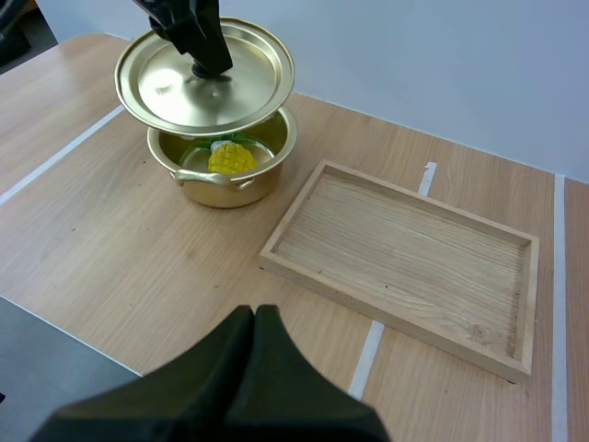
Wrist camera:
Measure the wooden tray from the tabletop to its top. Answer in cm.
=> 2.5 cm
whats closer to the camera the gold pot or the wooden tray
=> The wooden tray
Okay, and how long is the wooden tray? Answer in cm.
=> 26.0 cm
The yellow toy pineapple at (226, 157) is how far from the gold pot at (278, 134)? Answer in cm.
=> 8.3 cm
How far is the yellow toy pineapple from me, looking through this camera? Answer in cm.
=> 39.5 cm
